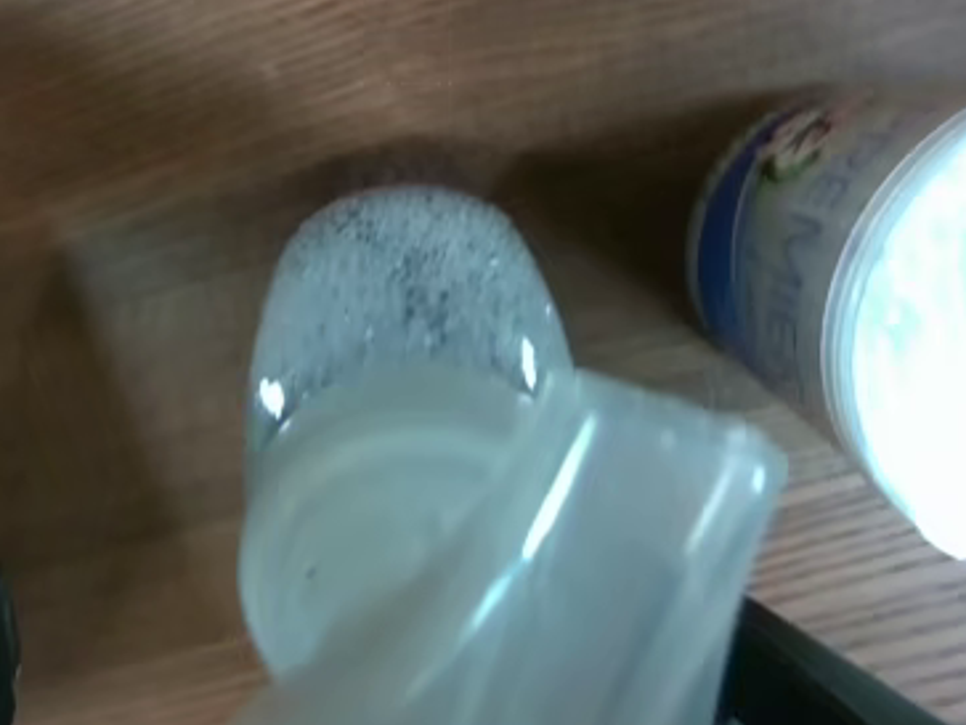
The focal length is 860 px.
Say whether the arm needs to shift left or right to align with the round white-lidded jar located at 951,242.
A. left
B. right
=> B
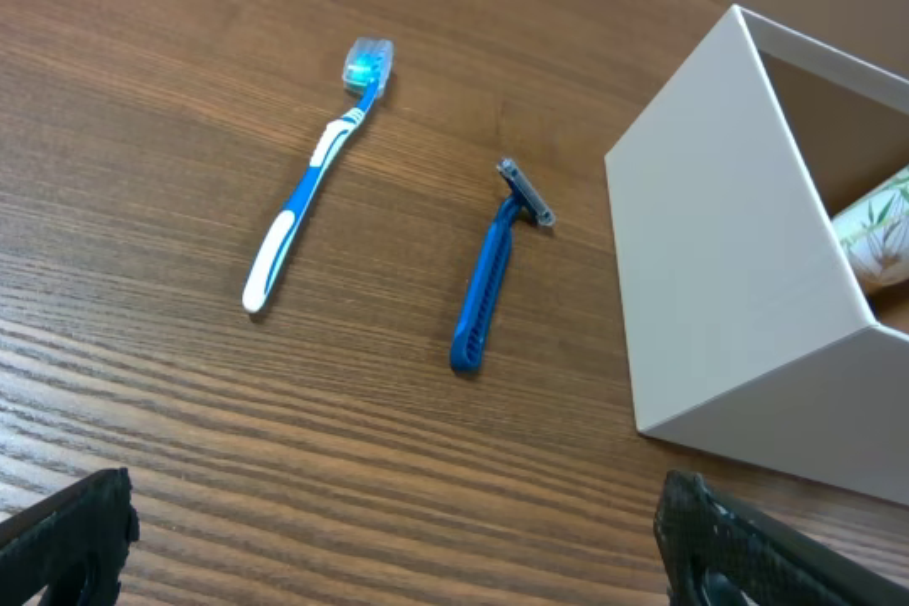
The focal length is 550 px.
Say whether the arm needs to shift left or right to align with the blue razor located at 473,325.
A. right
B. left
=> A
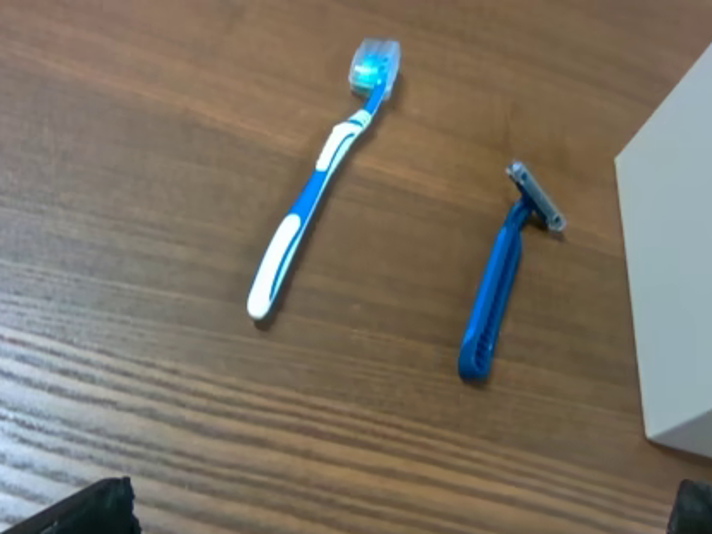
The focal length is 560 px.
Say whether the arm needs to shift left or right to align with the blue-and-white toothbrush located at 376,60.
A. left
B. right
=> A
